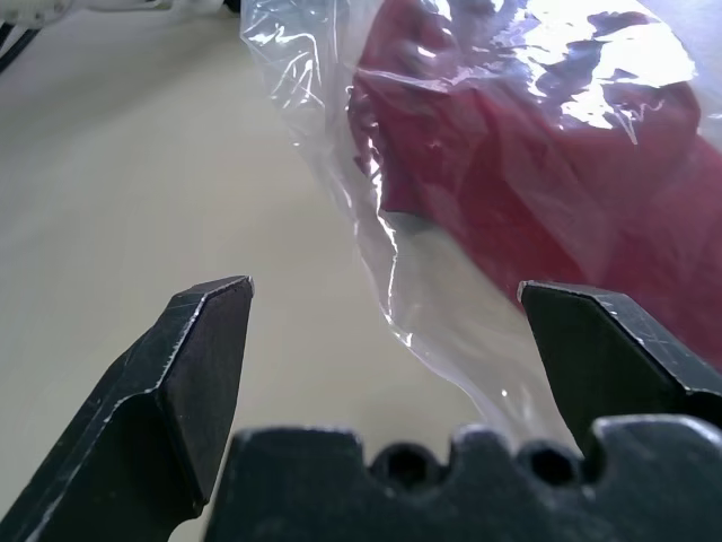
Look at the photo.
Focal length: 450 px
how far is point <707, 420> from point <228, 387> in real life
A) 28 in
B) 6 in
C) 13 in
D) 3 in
D)
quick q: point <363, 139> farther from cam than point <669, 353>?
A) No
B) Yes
B)
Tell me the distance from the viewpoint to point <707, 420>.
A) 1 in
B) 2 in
B)
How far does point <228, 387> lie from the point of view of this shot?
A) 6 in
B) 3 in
B)
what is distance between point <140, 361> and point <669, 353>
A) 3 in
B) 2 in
A)
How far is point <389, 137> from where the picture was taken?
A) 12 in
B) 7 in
B)
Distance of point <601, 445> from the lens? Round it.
2 in
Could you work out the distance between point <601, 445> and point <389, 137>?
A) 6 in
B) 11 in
A)
